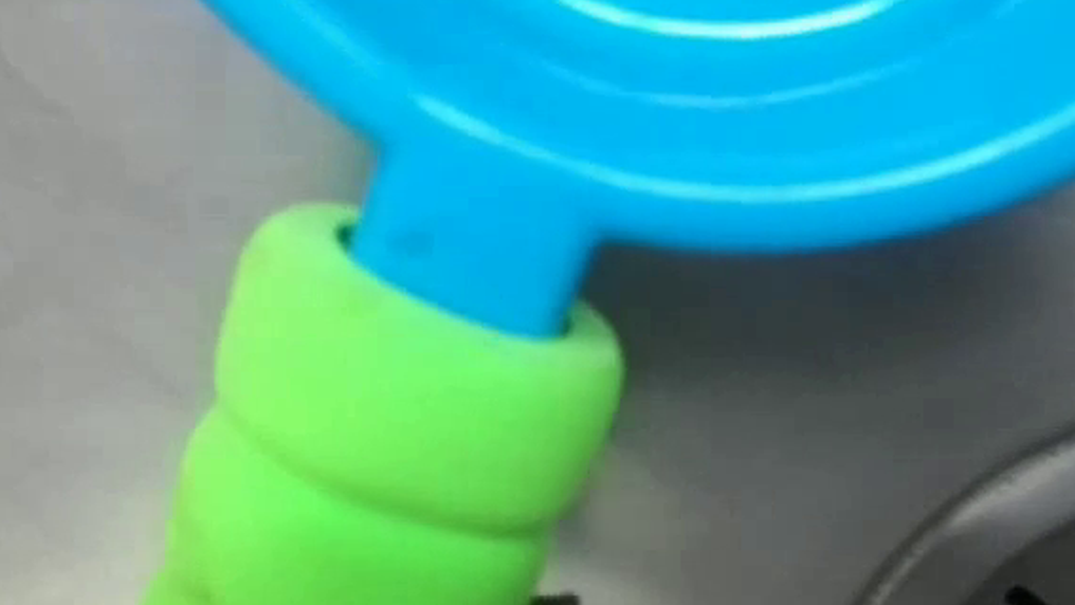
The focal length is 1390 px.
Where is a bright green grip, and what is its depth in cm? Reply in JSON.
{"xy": [402, 433], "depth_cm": 12.3}
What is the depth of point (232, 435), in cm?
12.9
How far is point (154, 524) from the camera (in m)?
0.169
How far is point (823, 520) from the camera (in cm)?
17.3
